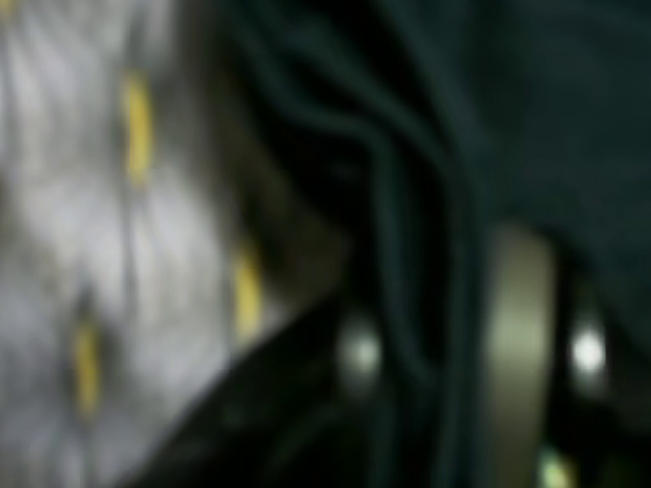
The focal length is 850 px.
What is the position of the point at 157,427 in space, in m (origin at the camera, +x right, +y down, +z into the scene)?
(-0.025, 0.028, 0.132)

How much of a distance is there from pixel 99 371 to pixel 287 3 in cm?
6.2

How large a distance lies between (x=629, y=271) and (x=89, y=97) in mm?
74

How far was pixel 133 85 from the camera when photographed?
11.9cm

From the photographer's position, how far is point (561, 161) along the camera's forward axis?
0.107 m

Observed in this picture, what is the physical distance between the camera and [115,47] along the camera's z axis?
0.386 feet

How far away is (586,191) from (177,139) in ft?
0.179

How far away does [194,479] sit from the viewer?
76 millimetres

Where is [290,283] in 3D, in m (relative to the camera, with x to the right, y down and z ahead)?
(-0.004, 0.006, 0.123)

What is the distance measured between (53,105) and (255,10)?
0.033m

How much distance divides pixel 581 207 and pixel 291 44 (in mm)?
41

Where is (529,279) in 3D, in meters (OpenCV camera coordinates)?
(0.024, 0.004, 0.096)

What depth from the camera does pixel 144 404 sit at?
13.1 centimetres

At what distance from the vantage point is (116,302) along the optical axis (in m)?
0.128

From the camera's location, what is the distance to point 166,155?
0.121m

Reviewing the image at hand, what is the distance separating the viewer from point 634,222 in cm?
10.6

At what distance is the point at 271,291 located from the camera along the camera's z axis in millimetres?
124
